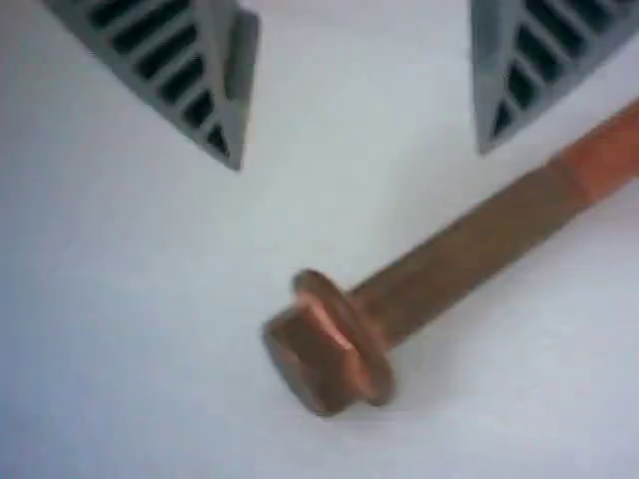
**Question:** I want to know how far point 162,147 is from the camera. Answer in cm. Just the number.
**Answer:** 14.5

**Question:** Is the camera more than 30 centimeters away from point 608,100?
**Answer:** no

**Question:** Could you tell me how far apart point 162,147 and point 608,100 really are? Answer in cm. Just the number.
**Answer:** 15.0

